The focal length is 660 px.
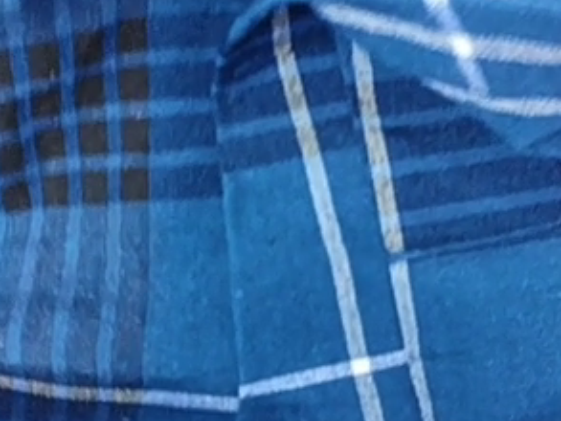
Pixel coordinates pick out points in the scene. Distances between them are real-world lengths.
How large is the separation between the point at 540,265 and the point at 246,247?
59 millimetres

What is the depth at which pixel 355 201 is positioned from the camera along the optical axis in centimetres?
12.5

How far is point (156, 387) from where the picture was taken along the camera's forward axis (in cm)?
12.5

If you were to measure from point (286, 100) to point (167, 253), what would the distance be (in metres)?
0.038

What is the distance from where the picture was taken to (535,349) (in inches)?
4.79

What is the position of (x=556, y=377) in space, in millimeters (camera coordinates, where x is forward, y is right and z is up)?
(121, 55, -33)

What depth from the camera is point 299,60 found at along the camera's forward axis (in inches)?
4.99

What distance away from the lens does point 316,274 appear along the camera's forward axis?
0.409 ft

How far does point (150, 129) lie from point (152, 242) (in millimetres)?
22

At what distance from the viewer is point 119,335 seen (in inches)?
4.98

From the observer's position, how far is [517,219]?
0.407 feet

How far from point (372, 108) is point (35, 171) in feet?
0.229

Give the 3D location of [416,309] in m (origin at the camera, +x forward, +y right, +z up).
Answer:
(0.124, 0.026, -0.019)

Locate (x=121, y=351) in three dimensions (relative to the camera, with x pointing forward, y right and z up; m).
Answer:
(0.126, -0.032, -0.028)

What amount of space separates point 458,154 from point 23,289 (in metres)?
0.092

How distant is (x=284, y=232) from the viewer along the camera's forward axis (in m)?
0.126

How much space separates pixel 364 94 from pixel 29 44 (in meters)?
0.069

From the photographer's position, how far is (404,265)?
12.5 cm
